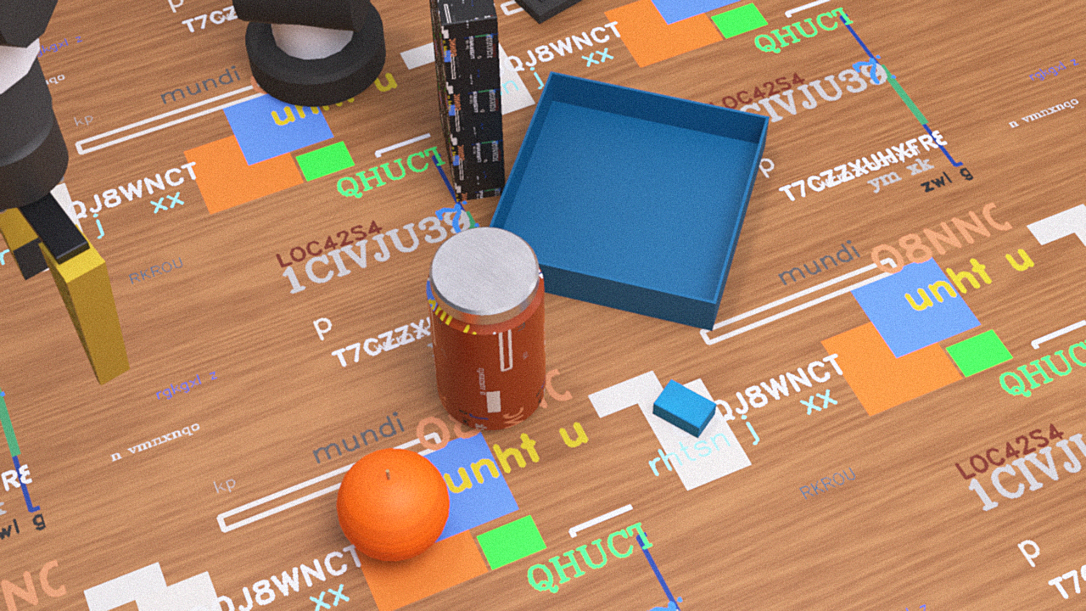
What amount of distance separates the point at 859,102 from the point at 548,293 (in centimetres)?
32.1

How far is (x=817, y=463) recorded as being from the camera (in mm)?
1203

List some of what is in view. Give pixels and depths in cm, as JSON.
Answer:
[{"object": "box", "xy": [470, 94], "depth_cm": 124.6}, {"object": "jar", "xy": [487, 327], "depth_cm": 111.6}]

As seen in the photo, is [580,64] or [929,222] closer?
[929,222]

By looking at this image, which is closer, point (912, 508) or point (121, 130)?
point (912, 508)

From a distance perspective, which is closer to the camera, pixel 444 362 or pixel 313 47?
pixel 444 362

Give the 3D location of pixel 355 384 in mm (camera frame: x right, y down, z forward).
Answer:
(-138, 58, 1246)

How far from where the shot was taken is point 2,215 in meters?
0.91

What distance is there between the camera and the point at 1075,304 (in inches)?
50.41

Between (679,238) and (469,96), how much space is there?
0.20 meters

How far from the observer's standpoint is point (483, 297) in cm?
110.9

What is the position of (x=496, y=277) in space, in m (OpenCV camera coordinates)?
(-0.030, -0.018, 1.119)

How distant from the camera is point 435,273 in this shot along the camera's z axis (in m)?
1.12

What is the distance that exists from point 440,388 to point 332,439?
0.09 m

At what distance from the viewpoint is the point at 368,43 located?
1398 millimetres

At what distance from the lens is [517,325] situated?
1.12 meters

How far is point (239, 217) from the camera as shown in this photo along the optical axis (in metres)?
1.34

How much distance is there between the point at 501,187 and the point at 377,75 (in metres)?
0.16
